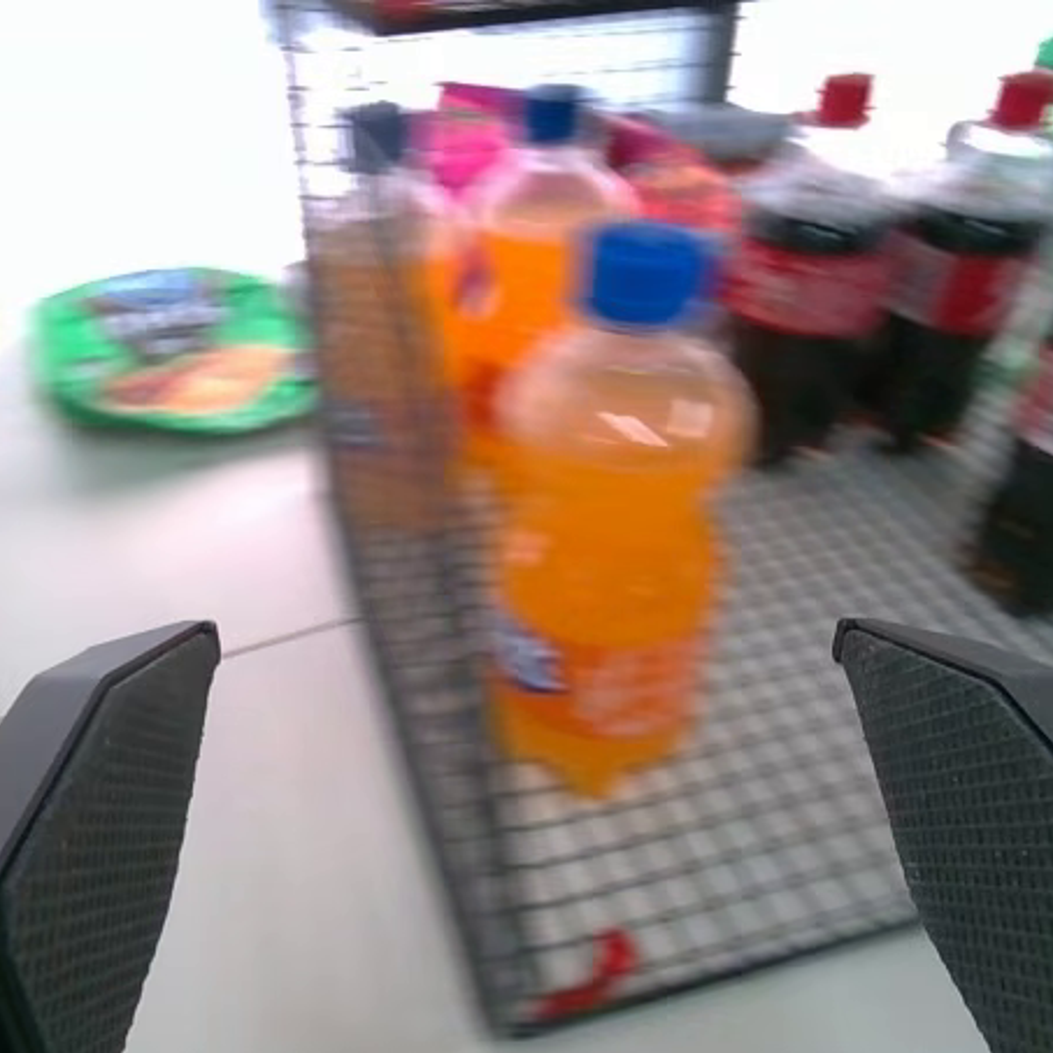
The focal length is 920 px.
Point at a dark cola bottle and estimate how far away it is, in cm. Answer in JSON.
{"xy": [979, 215], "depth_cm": 35.1}
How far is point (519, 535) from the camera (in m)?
0.237
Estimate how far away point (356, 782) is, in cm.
28.3
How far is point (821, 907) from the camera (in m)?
0.246
